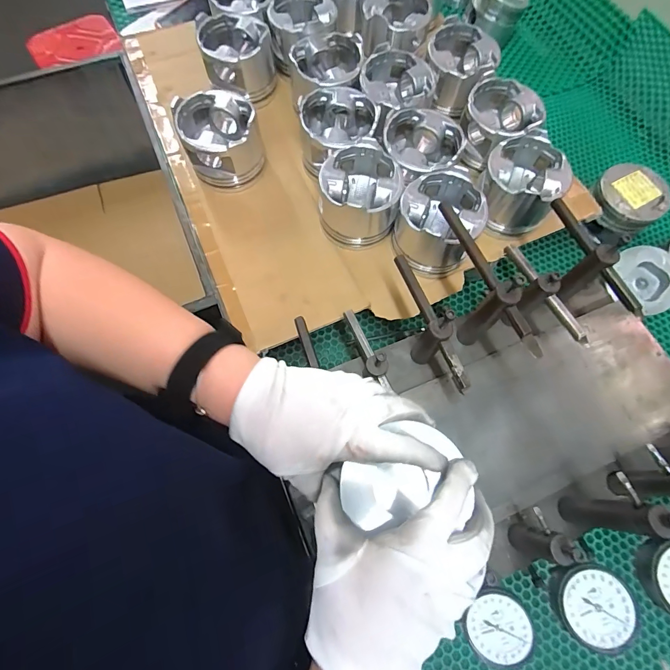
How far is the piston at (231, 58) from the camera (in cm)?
55.9
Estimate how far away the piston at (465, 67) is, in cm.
53.8
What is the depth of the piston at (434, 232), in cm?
45.4
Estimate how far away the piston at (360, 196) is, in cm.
47.1
